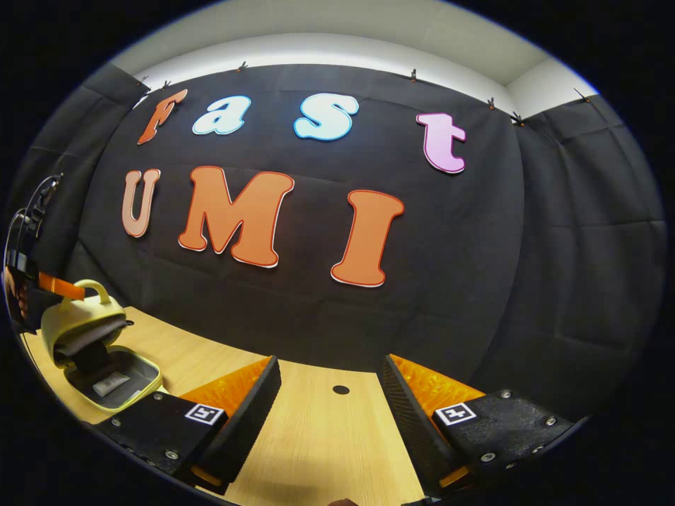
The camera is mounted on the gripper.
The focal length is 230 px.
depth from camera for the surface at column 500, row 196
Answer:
Approx. 0.60 metres.
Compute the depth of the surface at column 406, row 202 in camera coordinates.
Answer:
Approx. 0.61 metres.
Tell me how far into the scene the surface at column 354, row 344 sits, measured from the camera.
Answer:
Approx. 0.66 metres.
